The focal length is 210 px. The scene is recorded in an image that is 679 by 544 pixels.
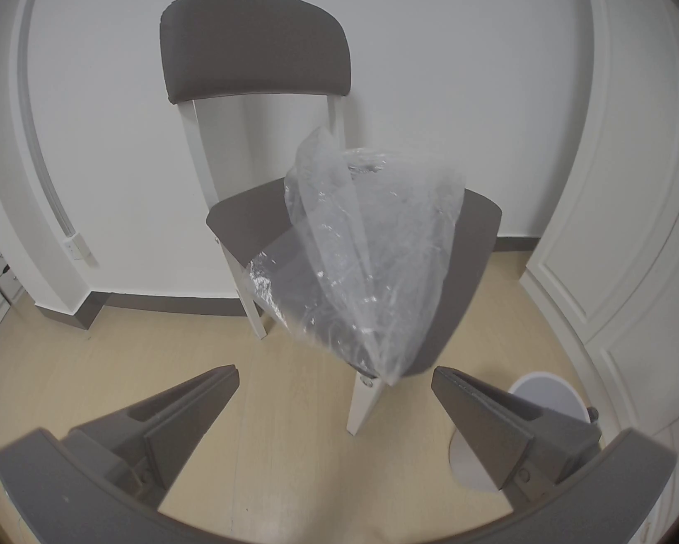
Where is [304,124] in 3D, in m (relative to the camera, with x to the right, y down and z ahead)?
(-0.100, -0.434, 0.543)

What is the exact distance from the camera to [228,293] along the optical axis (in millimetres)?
603

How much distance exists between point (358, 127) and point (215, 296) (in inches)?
26.80

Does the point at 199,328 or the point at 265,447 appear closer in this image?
the point at 265,447

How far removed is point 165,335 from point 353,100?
3.183 ft

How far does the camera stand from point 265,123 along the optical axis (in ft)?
1.733

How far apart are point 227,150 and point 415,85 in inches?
21.94

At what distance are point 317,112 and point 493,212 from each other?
0.532m

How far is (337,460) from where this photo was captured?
383 mm

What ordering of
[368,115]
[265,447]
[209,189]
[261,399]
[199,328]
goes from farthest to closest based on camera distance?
[199,328], [368,115], [261,399], [265,447], [209,189]

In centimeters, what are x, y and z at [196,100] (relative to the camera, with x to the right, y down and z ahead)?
(-22.3, -26.7, 23.3)

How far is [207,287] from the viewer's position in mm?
585

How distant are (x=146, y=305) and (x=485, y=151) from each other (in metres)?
1.384

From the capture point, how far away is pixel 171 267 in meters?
0.525

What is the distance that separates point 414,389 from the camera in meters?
0.506

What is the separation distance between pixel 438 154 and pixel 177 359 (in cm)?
107.5

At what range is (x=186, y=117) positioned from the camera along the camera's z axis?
0.229 m

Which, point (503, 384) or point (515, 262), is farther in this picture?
point (515, 262)

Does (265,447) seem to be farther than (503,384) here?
No

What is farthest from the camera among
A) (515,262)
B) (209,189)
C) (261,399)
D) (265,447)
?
(515,262)

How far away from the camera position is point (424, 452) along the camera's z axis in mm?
385

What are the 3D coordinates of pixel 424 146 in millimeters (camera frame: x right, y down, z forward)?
(282, -408, 607)

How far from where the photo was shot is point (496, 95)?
0.470 meters
